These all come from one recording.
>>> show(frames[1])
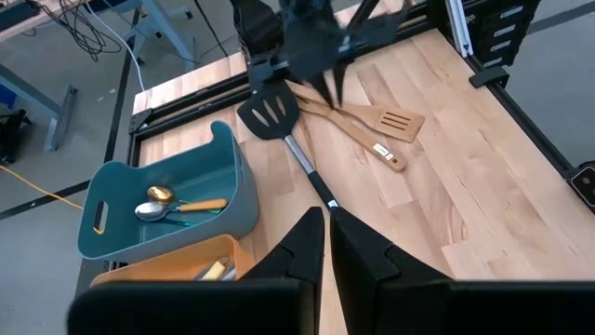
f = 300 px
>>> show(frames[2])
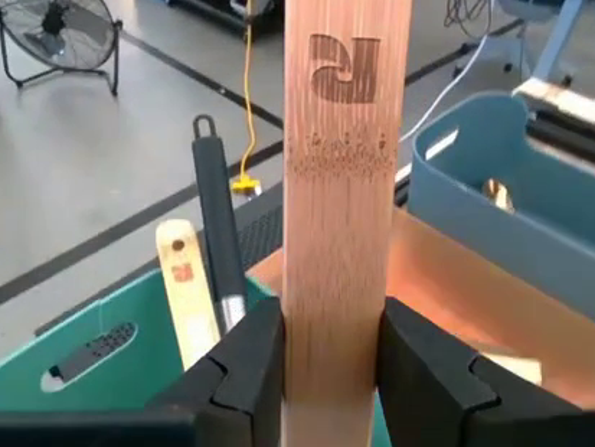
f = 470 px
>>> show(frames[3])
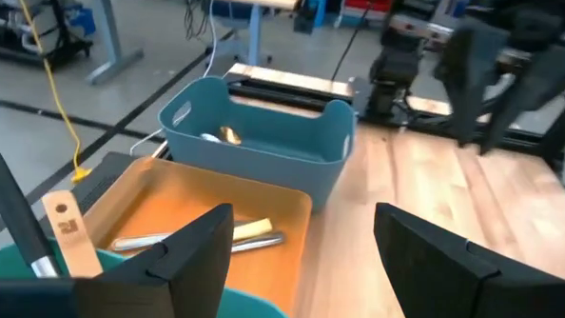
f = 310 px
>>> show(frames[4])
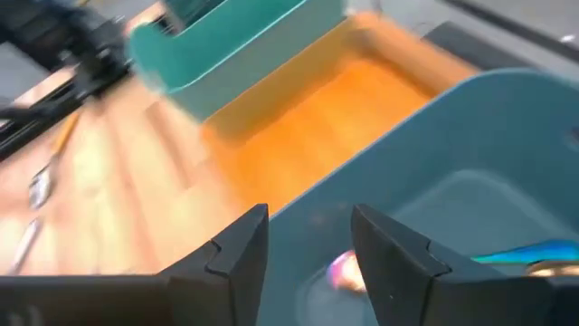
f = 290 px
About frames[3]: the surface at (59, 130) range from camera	195 centimeters
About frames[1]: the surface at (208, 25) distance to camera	256 centimeters
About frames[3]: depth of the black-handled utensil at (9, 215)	25 centimeters
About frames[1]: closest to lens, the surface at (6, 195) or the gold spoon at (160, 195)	the gold spoon at (160, 195)
